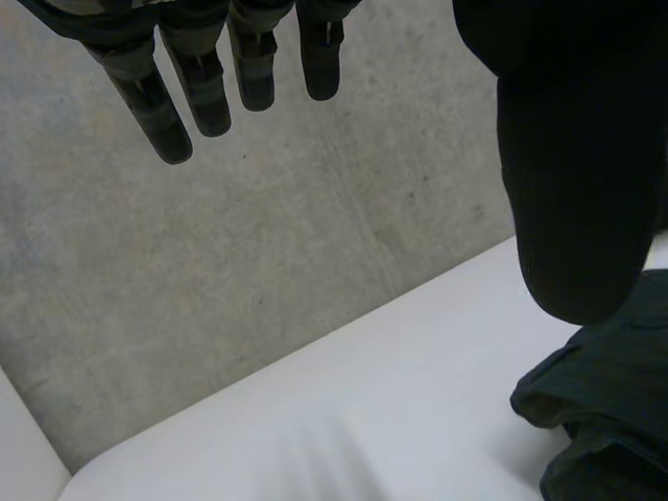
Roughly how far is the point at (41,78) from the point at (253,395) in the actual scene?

526 mm

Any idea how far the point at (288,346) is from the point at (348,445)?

309 mm

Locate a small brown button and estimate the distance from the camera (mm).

Small brown button not visible

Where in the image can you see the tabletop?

(344,419)

